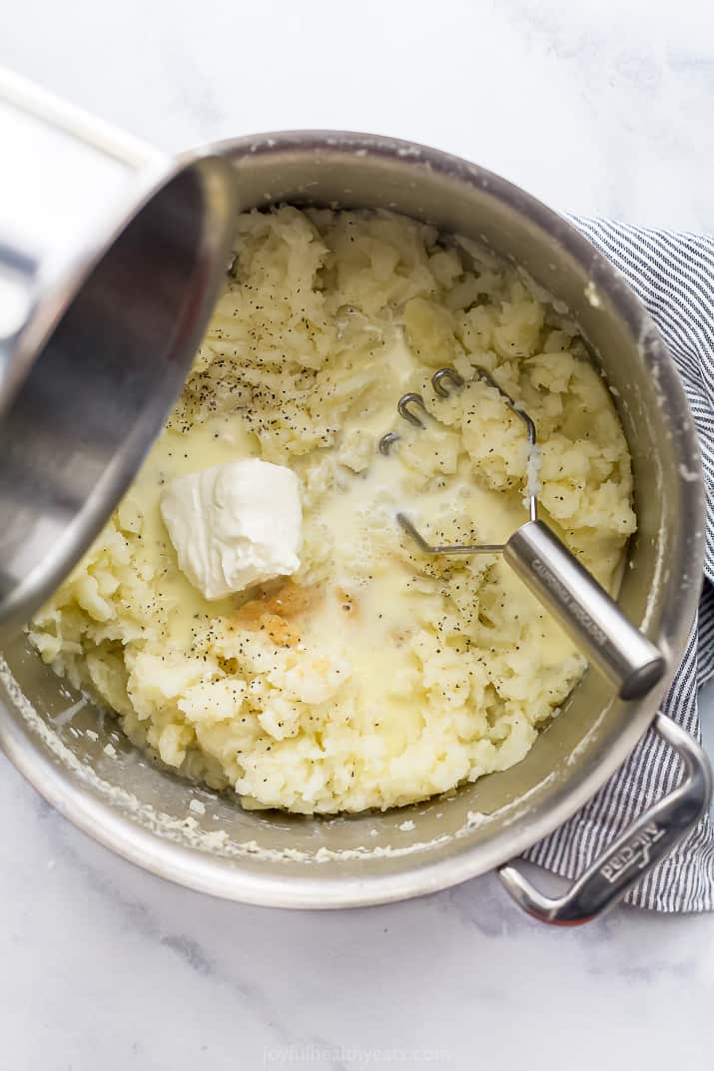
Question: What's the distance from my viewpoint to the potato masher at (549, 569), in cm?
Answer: 53.0 centimeters

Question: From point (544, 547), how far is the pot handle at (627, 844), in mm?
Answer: 106 millimeters

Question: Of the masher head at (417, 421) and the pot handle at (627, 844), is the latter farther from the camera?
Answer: no

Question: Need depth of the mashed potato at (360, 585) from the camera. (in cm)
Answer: 59.9 centimeters

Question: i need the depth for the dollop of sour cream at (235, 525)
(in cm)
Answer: 57.1 centimeters

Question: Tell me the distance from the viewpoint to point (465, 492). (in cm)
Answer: 59.8 centimeters

